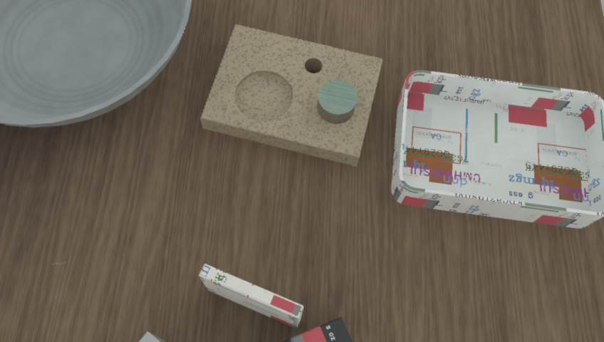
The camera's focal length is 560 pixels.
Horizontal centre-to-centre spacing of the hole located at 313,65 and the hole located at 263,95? 1.5 in
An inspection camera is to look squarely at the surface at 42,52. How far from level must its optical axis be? 90°
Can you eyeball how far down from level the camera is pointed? 67°
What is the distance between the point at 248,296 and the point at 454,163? 6.1 in
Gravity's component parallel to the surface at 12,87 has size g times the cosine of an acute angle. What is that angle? 56°
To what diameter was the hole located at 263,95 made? 1.4 in
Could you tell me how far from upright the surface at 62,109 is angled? 54°
